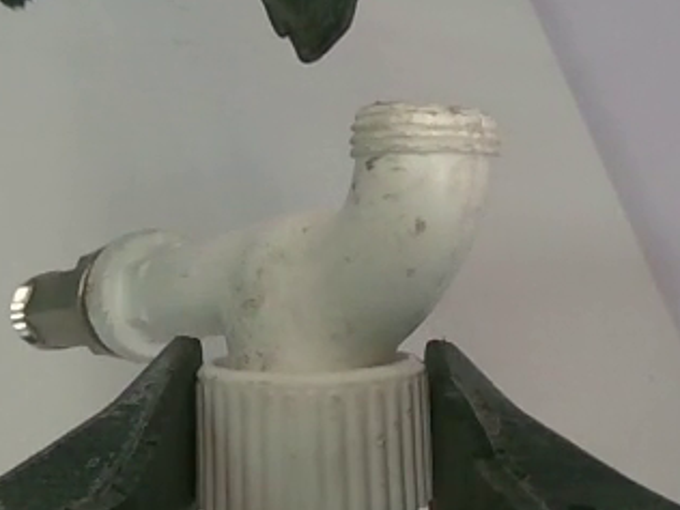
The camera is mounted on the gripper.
lens-to-pixel (388, 218) distance	11.3 centimetres
line length pixel (336, 239) to pixel (119, 76)	42.8 centimetres
lens-to-pixel (171, 85) distance	53.2 centimetres
depth of pixel (93, 156)	47.3 centimetres
viewer distance to pixel (278, 323)	12.2 centimetres
nearer to lens (pixel (119, 76) / pixel (336, 239))	Pixel (336, 239)
